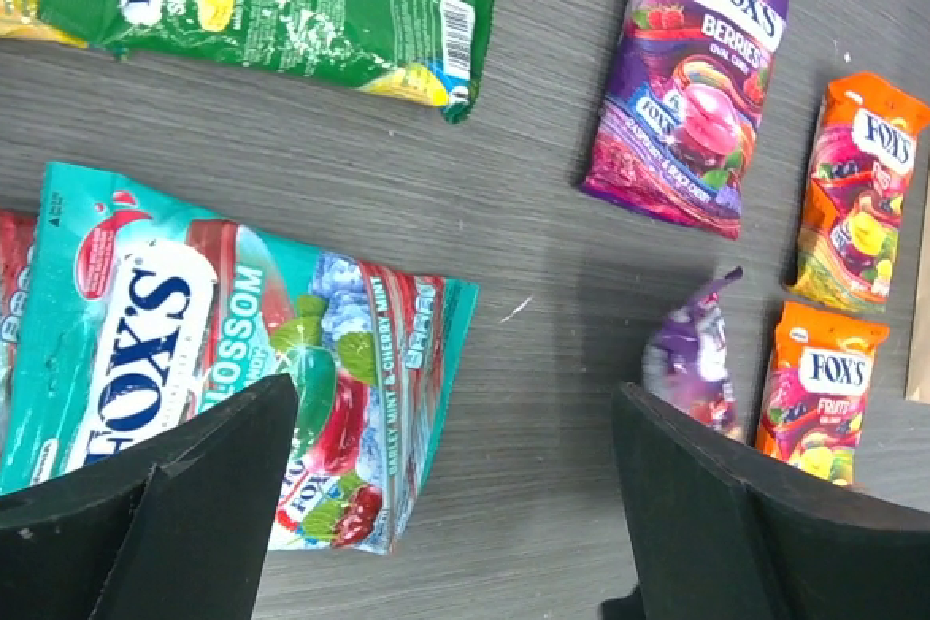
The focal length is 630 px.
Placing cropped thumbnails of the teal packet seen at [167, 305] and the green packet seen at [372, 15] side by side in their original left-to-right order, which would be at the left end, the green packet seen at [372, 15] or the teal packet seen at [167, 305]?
the teal packet
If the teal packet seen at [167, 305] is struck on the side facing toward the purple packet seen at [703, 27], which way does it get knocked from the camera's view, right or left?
left
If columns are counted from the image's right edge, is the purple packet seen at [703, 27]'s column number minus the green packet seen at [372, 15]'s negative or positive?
negative
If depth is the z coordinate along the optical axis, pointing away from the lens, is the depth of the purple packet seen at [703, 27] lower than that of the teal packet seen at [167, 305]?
no
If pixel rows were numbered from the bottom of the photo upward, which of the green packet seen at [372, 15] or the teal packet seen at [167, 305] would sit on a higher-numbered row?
the green packet
